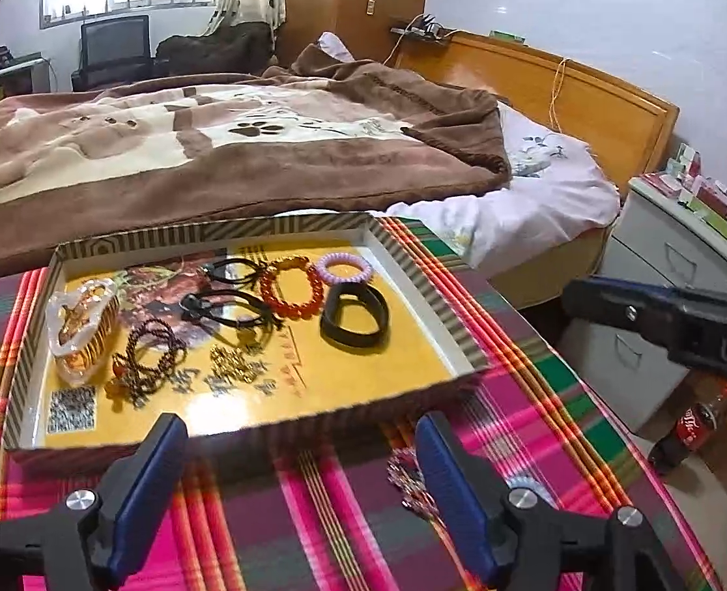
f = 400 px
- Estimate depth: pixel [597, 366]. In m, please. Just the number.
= 1.012
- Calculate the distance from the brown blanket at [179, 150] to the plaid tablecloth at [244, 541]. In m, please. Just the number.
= 0.763
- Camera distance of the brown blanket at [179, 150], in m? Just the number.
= 0.724
